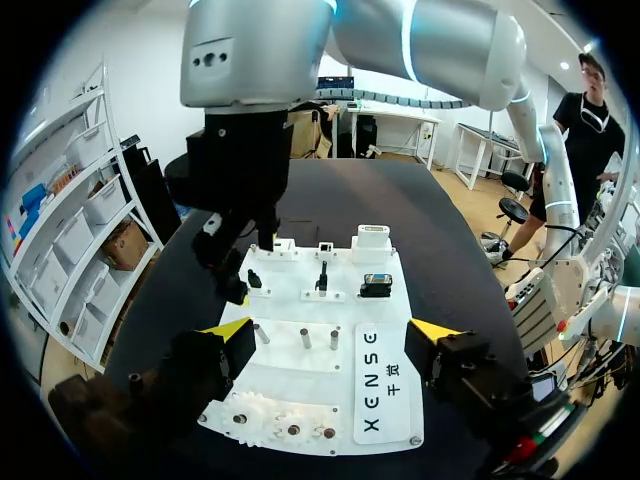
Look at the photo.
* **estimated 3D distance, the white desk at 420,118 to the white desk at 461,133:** 78.6 cm
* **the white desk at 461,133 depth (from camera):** 225.3 cm
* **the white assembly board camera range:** 20.1 cm
